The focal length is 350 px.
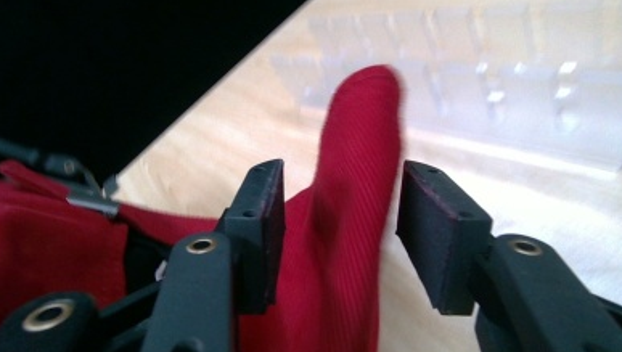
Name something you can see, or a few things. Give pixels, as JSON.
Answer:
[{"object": "clear plastic rack", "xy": [489, 87]}]

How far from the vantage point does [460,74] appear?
8.67 inches

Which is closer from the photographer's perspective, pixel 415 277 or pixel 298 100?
pixel 415 277

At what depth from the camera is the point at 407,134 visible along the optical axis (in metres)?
0.296

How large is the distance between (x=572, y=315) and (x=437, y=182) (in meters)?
0.041

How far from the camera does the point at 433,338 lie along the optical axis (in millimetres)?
190

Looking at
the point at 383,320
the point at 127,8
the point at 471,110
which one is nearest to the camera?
the point at 383,320

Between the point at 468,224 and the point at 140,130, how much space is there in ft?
2.621

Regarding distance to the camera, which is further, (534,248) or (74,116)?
(74,116)

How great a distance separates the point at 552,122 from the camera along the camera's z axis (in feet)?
0.670

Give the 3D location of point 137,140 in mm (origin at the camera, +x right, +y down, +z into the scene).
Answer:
(-381, -78, 758)

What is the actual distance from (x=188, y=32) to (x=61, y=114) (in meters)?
0.298

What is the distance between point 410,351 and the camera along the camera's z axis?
0.627 feet

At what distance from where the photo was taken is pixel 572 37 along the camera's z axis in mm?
230

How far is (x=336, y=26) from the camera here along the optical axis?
1.232 ft

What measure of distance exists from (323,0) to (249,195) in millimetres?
585

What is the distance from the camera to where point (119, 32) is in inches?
25.81

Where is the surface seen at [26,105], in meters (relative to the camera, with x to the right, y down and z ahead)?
(-0.537, -0.134, 0.648)
